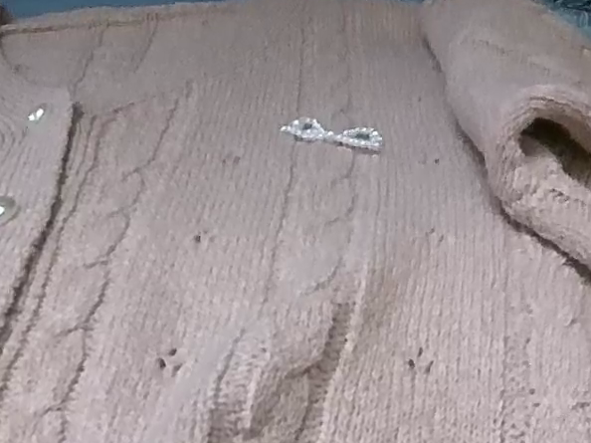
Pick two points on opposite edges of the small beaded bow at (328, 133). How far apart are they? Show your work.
Physical span ≈ 3.7 cm
Endpoints: (281, 126), (382, 142)
Span in the image = √((382 - 281)² + (142 - 126)²) = 102 px
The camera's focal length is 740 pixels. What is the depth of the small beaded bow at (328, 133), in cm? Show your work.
Depth = focal length × physical span / span in the image = 740 × 3.7 / 102 = 26.8 cm
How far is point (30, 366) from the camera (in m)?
0.183
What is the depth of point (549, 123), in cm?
22.8
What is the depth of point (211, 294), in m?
0.201
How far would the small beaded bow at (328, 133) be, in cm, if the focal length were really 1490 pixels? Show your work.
Depth = focal length × physical span / span in the image = 1490 × 3.7 / 102 = 54.0 cm
